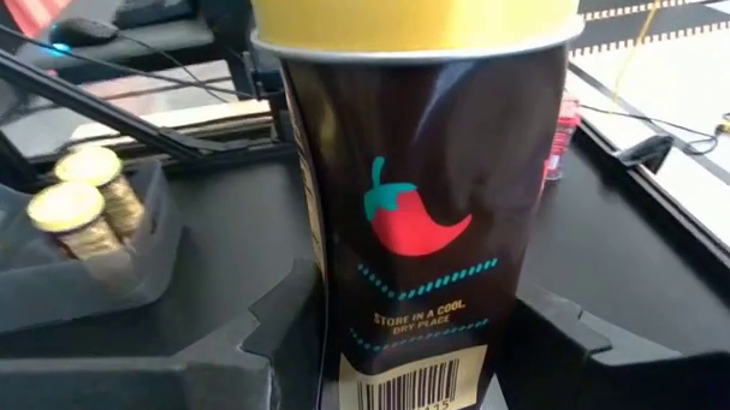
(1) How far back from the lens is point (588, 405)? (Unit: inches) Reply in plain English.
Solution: Along the camera's viewing axis, point (588, 405) is 2.4 in out.
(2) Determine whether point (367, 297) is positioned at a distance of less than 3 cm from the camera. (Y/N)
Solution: N
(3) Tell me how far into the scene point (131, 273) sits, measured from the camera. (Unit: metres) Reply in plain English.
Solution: The z-distance from the camera to point (131, 273) is 0.354 m.
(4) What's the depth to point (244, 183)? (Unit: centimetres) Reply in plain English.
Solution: The camera sees point (244, 183) at a depth of 51.4 cm.
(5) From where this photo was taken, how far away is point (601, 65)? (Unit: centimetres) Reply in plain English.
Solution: In camera coordinates, point (601, 65) has a depth of 245.7 cm.
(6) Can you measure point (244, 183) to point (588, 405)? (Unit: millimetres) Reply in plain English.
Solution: A straight line from point (244, 183) to point (588, 405) would be 497 mm long.
